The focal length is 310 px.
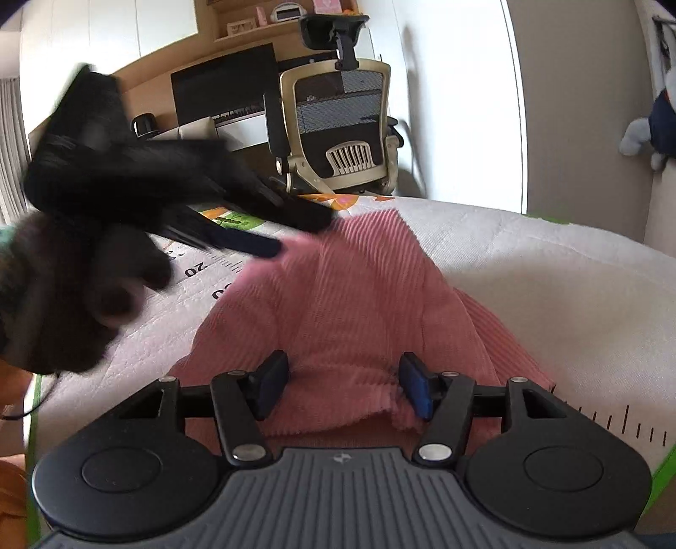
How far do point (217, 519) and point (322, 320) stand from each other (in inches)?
4.43

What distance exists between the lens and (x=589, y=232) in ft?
0.892

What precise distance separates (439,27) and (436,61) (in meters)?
0.129

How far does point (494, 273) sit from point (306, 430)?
0.671 feet

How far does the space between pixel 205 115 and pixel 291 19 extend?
84.8 centimetres

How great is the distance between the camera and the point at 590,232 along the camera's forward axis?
269 millimetres

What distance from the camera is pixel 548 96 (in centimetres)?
47.7

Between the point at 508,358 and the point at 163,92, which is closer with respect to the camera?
the point at 508,358

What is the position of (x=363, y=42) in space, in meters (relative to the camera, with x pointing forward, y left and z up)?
(1.412, -0.124, 1.421)

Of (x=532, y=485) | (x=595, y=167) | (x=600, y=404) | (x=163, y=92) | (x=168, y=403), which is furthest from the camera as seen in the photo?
(x=163, y=92)

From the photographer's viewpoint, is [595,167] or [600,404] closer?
[600,404]

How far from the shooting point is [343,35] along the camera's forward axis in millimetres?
845

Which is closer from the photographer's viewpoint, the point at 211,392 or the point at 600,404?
the point at 211,392

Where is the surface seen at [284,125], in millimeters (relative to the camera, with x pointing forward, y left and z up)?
(976, 202, 562)

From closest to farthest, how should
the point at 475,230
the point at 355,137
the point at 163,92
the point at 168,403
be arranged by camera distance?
the point at 168,403, the point at 475,230, the point at 355,137, the point at 163,92

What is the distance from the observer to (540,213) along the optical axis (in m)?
0.614

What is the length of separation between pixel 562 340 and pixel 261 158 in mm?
1794

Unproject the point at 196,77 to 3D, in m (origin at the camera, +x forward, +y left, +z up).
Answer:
(1.539, 0.946, 1.362)

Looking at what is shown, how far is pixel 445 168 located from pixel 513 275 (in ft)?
3.009

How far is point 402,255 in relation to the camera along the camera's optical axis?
0.165 metres

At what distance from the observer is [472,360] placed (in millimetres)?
122

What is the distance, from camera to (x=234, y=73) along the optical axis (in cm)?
157.3

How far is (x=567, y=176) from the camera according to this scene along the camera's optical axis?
57.1 centimetres
